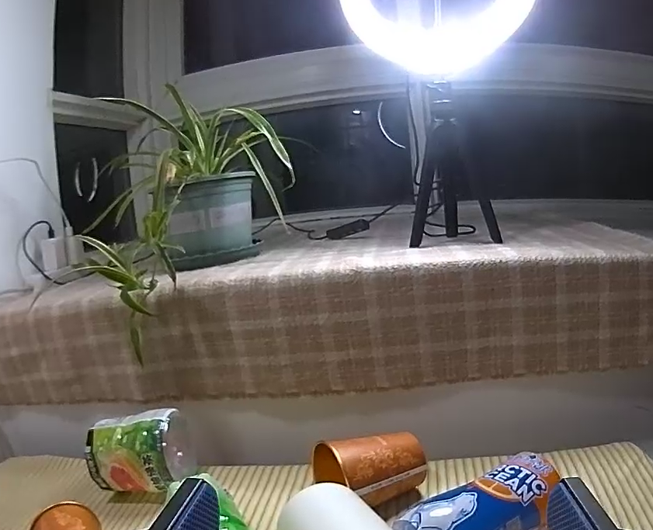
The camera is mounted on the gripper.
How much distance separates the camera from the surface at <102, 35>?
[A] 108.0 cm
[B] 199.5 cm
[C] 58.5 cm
A
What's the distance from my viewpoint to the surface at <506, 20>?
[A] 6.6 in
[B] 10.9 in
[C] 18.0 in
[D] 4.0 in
C
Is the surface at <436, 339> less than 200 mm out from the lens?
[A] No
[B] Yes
A
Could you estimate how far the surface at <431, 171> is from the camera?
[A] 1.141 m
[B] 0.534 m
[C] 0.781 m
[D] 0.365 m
B
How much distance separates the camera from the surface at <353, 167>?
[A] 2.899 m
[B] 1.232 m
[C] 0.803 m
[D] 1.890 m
B
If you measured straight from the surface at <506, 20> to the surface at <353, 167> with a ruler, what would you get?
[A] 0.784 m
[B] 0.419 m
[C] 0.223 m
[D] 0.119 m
A
